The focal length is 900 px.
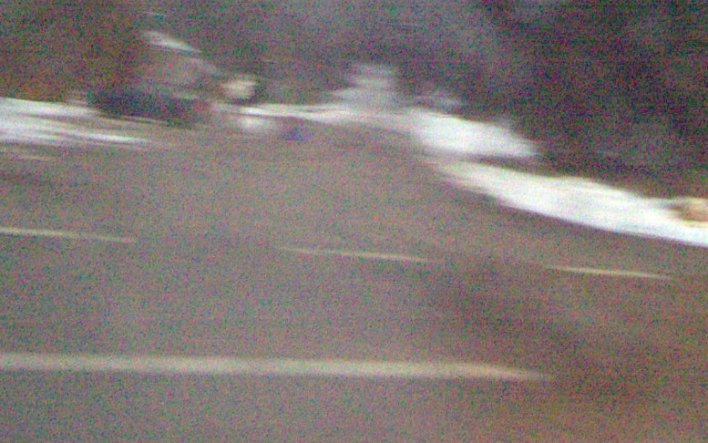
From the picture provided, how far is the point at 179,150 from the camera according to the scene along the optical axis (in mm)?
20157

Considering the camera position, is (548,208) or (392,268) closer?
(392,268)

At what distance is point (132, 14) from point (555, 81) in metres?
16.4

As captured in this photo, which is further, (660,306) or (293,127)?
(293,127)

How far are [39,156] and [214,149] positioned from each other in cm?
743

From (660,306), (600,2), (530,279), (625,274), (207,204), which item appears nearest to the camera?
(660,306)

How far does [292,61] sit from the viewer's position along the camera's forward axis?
203ft

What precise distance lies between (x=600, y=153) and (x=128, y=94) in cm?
2036

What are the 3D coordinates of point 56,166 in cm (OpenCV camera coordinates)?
(-440, -82, 1379)

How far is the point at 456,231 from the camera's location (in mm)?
12047

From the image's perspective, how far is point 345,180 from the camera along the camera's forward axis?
18206 mm

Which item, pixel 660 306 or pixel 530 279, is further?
pixel 530 279

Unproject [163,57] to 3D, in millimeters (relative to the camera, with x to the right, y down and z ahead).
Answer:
(-7175, -6006, 34363)

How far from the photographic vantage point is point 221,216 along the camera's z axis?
10636 millimetres

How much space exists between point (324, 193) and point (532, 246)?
4.86m

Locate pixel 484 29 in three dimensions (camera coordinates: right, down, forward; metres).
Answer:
(5.07, -7.11, 34.02)

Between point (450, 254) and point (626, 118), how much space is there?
2492cm

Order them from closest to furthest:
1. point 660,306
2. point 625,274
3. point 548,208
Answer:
point 660,306
point 625,274
point 548,208

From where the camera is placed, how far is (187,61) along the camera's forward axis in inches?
1397

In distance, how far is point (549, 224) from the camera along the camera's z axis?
14.8 metres

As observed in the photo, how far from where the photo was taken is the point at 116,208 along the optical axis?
10262 millimetres

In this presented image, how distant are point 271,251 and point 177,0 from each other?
31.6m

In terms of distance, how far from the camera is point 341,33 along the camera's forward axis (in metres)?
57.5
